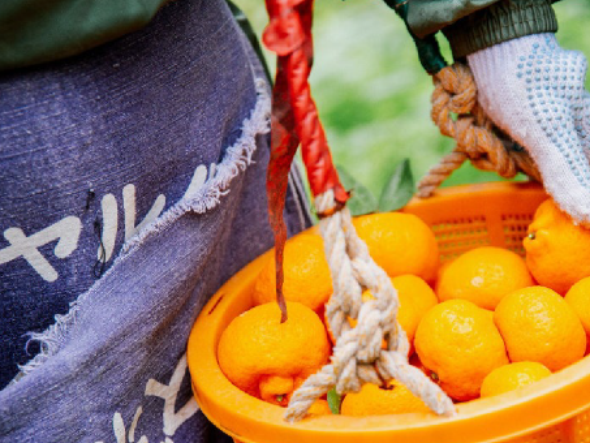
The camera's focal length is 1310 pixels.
<question>How far off is the jacket cuff from whoever took this picture? Answer in mm. A rough figure will do.</question>
<answer>985 mm.</answer>
<question>between the white work glove and the basket rim which is further from camera</question>
<answer>The white work glove.</answer>
